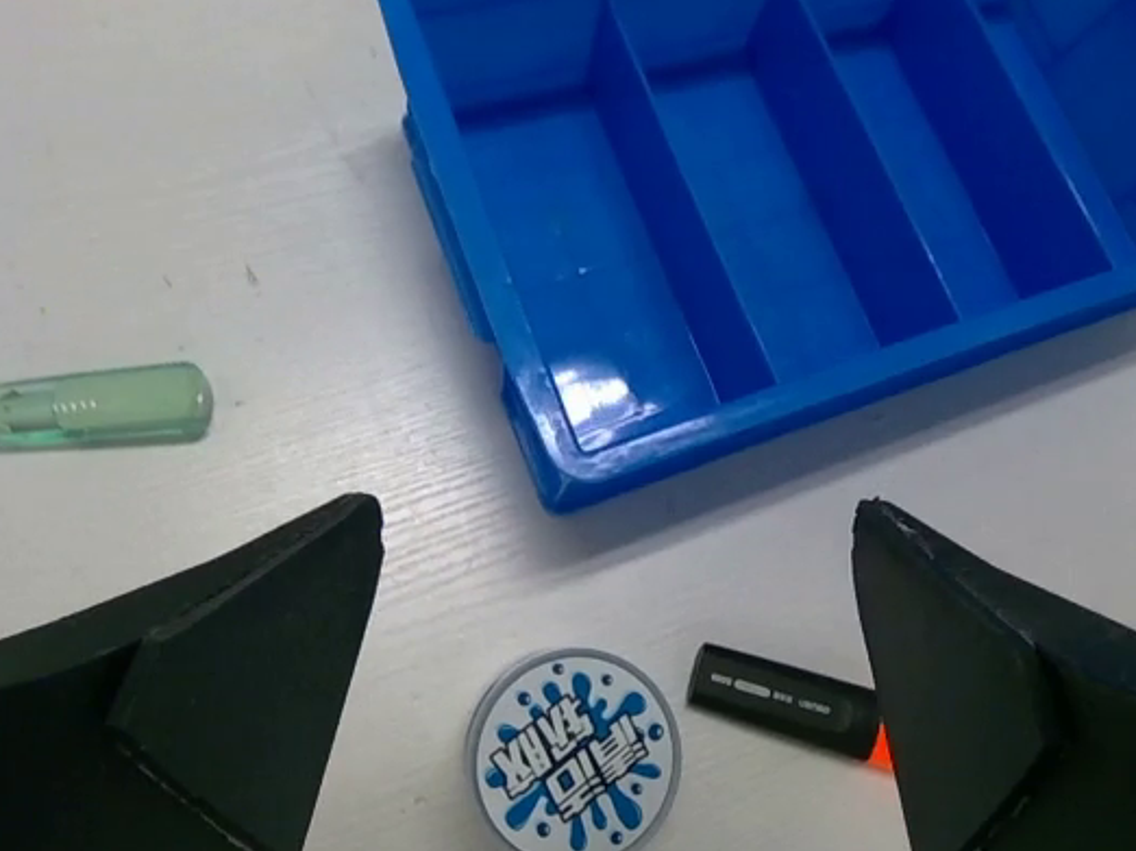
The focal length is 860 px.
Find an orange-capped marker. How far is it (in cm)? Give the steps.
Location: (786, 699)
Edge pixels: (776, 732), (796, 667)
Span in the image = √((796 - 776)² + (732 - 667)²) = 68 px
Real span ≈ 2.5 cm
Distance = focal length · real span / span in the image = 860 · 2.5 / 68 = 31.6 cm
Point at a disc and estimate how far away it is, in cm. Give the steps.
Location: (575, 754)
Edge pixels: (471, 758), (677, 758)
Span in the image = 677 - 471 = 206 px
Real span ≈ 6.1 cm
Distance = focal length · real span / span in the image = 860 · 6.1 / 206 = 25.5 cm
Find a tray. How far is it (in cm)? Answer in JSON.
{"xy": [508, 303], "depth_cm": 27.2}
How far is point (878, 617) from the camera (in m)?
0.131
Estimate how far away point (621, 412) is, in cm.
35.1
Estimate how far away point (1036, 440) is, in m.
0.395
